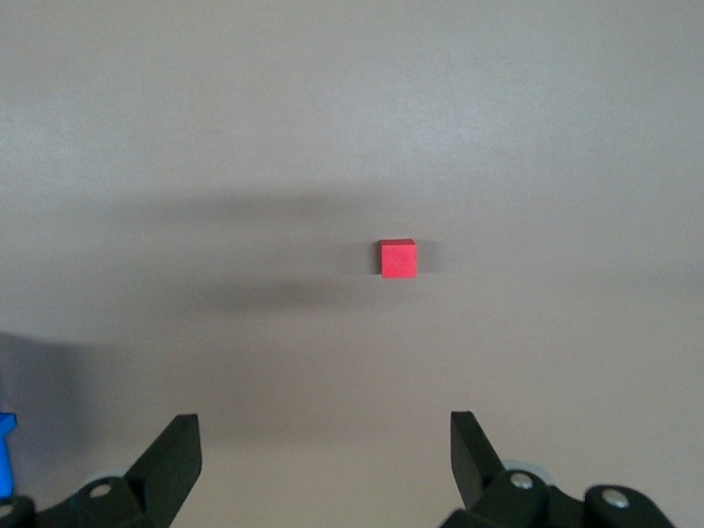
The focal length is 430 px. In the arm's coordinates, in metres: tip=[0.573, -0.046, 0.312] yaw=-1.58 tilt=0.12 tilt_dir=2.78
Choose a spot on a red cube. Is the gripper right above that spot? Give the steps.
Red cube: at (399, 255)
Spot straight below the gripper: (353, 254)
Error right in the picture ≈ 0.049 m
Error up in the picture ≈ 0.005 m
Picture right, in the arm's axes = (cos(yaw), sin(yaw)) = (cos(-1.58), sin(-1.58)) = (-0.009, -1.000)
Picture up, in the arm's axes = (-sin(yaw), cos(yaw)) = (1.000, -0.009)
Move = error right × picture right + error up × picture up = 0.049 × (-0.009, -1.000) + 0.005 × (1.000, -0.009) = (0.005, -0.049) m
New position = tip + move = (0.573, -0.046) + (0.005, -0.049) = (0.578, -0.095) m
Distance to move = √(0.005² + (-0.049)²) = 0.049 m
Lined up (within 0.02 m)? 0.049 ≥ 0.02, so no
